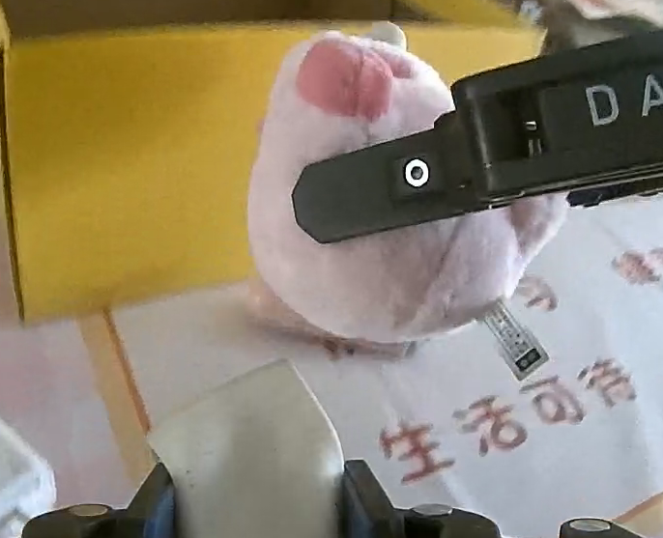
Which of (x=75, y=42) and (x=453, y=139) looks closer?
(x=453, y=139)

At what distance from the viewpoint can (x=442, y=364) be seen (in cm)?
29.8

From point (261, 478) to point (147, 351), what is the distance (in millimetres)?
151

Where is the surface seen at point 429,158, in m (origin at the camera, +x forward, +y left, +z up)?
(0.128, -0.018, 0.020)

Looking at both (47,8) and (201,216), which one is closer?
(201,216)

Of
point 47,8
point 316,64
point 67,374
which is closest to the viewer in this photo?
point 316,64

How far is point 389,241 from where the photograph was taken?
163 mm

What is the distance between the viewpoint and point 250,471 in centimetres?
13.3

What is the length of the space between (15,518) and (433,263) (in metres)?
0.140

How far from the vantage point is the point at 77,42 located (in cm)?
21.1

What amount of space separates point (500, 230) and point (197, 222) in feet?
0.472

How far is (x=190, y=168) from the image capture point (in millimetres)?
263

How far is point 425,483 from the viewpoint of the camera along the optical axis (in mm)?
247

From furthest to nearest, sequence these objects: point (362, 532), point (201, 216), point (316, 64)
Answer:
point (201, 216) → point (316, 64) → point (362, 532)

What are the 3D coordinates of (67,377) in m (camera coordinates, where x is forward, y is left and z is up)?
(0.253, 0.098, -0.040)

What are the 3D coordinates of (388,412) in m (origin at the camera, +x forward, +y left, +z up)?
(0.271, -0.022, -0.055)

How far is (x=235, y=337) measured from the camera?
0.288 meters

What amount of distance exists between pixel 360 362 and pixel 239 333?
0.050m

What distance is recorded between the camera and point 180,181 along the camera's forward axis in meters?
0.265

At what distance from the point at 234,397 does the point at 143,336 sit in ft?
0.470

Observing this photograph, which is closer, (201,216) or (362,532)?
(362,532)

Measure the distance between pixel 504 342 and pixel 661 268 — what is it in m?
0.154

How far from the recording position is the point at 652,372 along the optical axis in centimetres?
32.2
